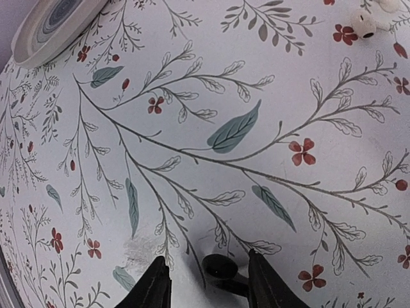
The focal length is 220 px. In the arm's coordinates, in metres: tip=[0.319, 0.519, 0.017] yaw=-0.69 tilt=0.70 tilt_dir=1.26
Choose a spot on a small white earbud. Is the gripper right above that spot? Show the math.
Small white earbud: at (364, 24)
Going straight down, the gripper lands at: (211, 262)
Gap right in the picture ≈ 0.097 m
Gap up in the picture ≈ 0.119 m
Picture right, in the arm's axes = (cos(yaw), sin(yaw)) = (cos(-0.69), sin(-0.69)) = (0.771, -0.637)
Picture up, in the arm's axes = (-sin(yaw), cos(yaw)) = (0.637, 0.771)
Move = gap right · picture right + gap up · picture up = 0.097 · (0.771, -0.637) + 0.119 · (0.637, 0.771) = (0.151, 0.030) m
Target = tip + move = (0.319, 0.519) + (0.151, 0.030) = (0.470, 0.549) m
Length of the move = √(0.151² + 0.030²) = 0.154 m
Lined up (within 0.02 m)? 0.154 ≥ 0.02, so no
